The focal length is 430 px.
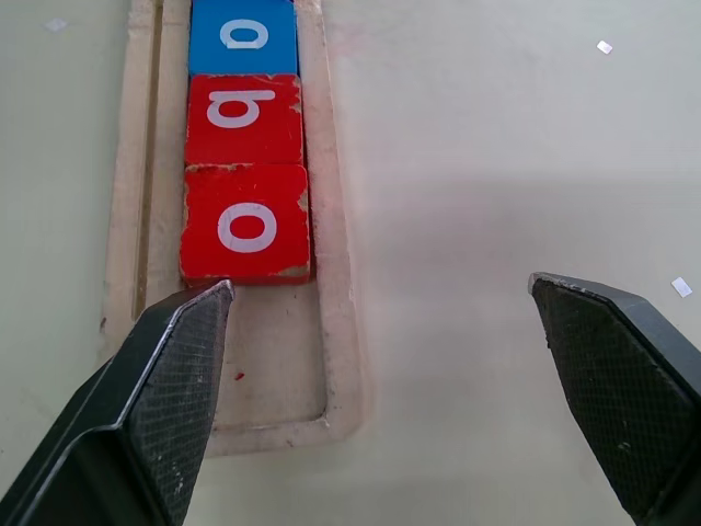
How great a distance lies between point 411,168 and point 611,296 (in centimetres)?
6.2

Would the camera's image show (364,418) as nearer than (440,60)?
Yes

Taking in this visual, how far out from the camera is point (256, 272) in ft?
0.32

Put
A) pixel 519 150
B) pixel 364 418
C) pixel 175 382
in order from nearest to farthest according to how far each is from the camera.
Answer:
pixel 175 382 < pixel 364 418 < pixel 519 150

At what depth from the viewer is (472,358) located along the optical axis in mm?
100

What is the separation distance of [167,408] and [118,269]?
53 millimetres

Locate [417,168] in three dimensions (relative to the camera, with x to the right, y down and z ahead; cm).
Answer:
(2.0, -2.6, 12.0)

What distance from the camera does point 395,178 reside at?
0.12 meters

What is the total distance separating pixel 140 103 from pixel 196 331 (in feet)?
0.26

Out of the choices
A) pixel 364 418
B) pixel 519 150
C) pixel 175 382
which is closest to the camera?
pixel 175 382

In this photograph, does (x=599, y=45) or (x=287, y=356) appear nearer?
(x=287, y=356)

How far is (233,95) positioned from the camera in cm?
11.3

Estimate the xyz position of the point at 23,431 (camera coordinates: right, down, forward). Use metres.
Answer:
(-0.070, 0.036, 0.092)

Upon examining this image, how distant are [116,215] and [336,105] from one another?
67 millimetres

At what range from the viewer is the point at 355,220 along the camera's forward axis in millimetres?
112

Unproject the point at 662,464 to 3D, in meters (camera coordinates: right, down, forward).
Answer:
(0.045, 0.029, 0.061)

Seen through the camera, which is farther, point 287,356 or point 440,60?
point 440,60

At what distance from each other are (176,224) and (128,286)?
1.9 cm

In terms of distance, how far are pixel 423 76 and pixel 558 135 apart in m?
0.04

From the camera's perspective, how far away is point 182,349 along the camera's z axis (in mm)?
70

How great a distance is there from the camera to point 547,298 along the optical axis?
0.09 meters

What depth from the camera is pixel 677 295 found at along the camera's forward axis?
0.11m

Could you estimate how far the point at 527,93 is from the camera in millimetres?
132
